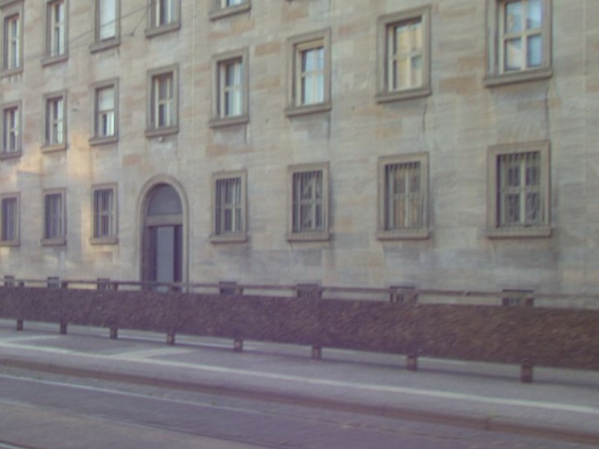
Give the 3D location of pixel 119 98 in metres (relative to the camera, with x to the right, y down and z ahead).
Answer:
(-7.16, -4.99, 35.47)

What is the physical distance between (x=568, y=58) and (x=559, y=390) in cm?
1621

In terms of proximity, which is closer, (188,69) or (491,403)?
(491,403)

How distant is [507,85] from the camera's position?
26.3 metres

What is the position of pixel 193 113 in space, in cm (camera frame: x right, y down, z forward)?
(-390, -403, 3309)

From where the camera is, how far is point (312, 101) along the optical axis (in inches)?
1195

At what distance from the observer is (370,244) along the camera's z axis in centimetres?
2855

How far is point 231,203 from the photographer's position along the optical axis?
31991 mm

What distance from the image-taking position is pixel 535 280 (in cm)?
2565

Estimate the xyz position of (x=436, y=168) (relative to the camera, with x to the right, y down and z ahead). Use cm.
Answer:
(374, -155, 2744)

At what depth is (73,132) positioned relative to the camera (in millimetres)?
37164

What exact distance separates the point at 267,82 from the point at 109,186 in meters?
8.61

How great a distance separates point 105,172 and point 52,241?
4.45m

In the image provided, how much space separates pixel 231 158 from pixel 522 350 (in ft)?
70.2

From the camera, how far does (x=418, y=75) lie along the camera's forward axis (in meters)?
28.4

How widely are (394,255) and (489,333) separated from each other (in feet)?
53.9

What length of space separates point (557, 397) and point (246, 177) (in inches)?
862

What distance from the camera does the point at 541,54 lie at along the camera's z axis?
1017 inches

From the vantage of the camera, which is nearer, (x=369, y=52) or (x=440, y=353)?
(x=440, y=353)

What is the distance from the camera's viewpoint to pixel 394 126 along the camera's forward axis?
1112 inches

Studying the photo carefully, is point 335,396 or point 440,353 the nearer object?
point 335,396

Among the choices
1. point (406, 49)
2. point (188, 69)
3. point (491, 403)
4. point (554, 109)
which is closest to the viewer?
point (491, 403)

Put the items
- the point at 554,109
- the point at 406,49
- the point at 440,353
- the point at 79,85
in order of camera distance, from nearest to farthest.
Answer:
the point at 440,353
the point at 554,109
the point at 406,49
the point at 79,85
